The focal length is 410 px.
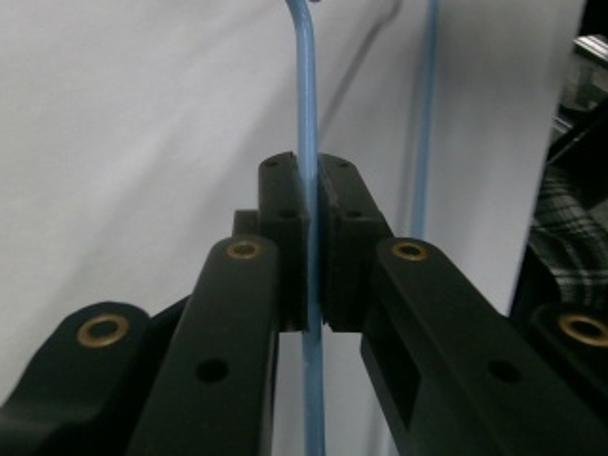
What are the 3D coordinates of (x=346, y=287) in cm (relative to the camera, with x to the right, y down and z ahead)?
(0.9, 1.3, 9.0)

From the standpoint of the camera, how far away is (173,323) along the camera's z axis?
0.07m

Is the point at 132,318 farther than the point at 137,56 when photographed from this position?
No

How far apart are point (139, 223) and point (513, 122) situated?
0.19m

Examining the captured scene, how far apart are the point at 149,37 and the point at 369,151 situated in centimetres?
10.7

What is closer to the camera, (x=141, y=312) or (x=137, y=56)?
(x=141, y=312)

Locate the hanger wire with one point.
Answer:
[308,114]

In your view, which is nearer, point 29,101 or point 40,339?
point 40,339

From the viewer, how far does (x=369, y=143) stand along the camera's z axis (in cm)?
18.8

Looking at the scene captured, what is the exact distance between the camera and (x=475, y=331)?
61 millimetres

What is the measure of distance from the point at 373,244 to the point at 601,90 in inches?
52.31

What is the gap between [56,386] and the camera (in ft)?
0.16

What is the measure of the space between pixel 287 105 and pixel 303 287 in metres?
0.11

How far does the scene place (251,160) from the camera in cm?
16.5

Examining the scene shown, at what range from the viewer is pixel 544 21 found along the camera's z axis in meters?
0.27

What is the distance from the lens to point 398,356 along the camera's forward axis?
7.7cm

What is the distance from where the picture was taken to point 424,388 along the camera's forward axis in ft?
0.20

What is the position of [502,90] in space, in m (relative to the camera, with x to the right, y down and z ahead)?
(0.108, -0.075, 0.230)
